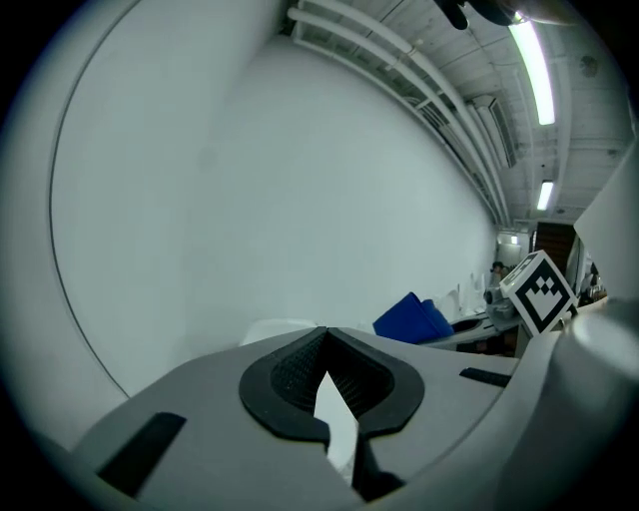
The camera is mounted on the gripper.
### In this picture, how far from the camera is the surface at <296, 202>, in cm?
87.7 centimeters.

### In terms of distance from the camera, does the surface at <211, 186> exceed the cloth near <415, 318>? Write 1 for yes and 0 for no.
1

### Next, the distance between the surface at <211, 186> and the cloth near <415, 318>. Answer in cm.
99.9 centimeters.

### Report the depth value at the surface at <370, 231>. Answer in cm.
111.3 centimeters.

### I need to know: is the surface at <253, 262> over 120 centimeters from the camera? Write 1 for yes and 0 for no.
0

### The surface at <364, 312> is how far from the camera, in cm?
118.5 centimeters.

